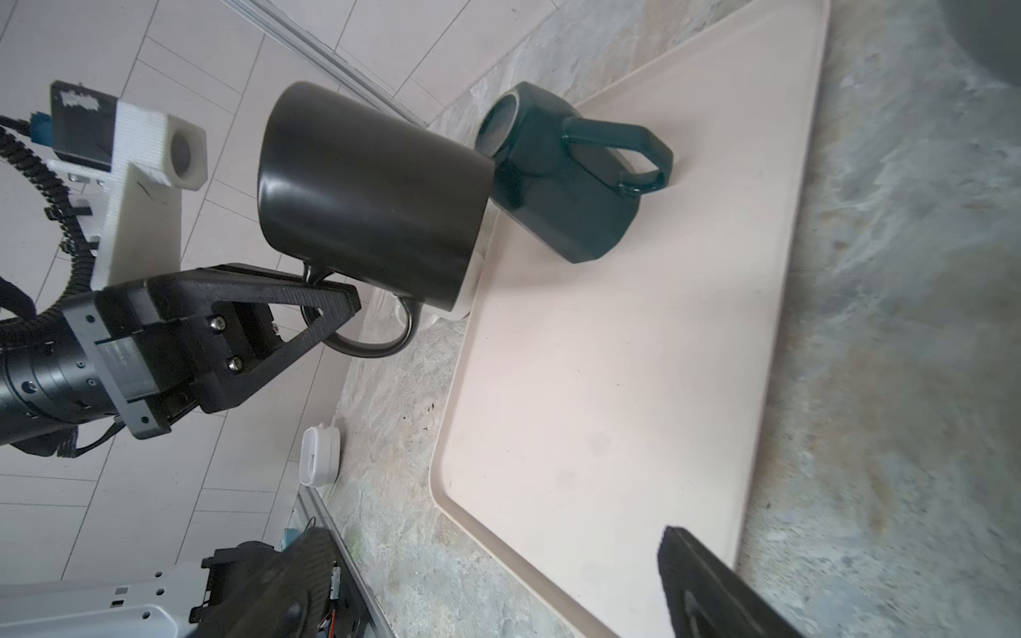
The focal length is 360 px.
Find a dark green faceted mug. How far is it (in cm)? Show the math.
Position in the image: (565, 192)
Edges: (495, 103), (633, 218)
Apparent span = sqrt((633 - 495)^2 + (218 - 103)^2) = 180 px
True span ≈ 12.7 cm
Distance = focal length * true span / apparent span = 360 * 12.7 / 180 = 25.4 cm
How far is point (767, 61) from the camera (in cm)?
22.9
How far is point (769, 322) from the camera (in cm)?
19.0
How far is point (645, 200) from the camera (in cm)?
27.3
